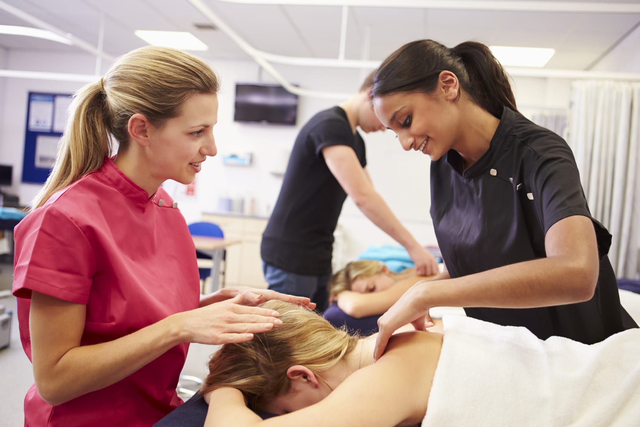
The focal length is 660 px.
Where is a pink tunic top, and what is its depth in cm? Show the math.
Location: (112, 288)
Endpoints: (105, 161), (118, 424)
Apparent size = sqrt((118 - 105)^2 + (424 - 161)^2) = 263 px
Physical size: about 50.0 cm
Distance = focal length * physical size / apparent size = 660 * 50.0 / 263 = 125.5 cm
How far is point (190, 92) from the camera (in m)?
1.318
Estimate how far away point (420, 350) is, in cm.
130.9
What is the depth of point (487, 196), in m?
1.471
